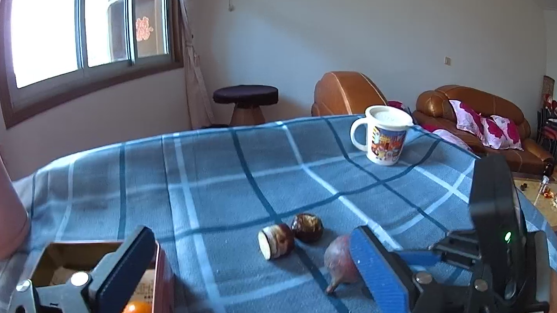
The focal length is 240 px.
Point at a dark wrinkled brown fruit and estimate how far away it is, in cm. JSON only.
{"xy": [306, 226], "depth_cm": 26.0}
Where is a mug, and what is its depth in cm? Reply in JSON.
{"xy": [388, 124], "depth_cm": 37.2}
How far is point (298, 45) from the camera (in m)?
2.20
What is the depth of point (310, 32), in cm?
211.8
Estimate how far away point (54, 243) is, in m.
0.18
